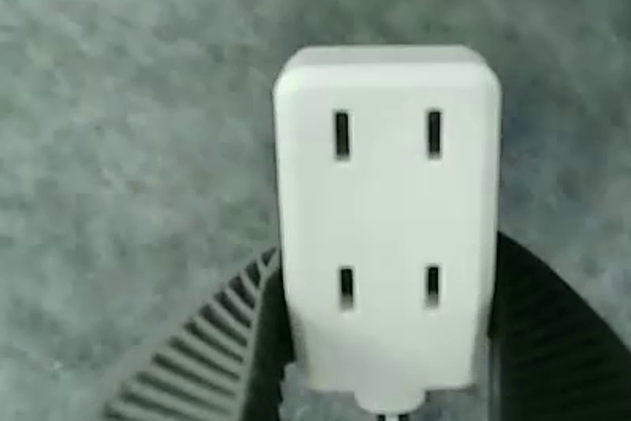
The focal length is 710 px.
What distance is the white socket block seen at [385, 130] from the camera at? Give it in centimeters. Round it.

9 cm.

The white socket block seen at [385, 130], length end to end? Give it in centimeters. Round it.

It measures roughly 6 cm.

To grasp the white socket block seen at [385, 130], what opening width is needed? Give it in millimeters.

My estimate is 30 mm.

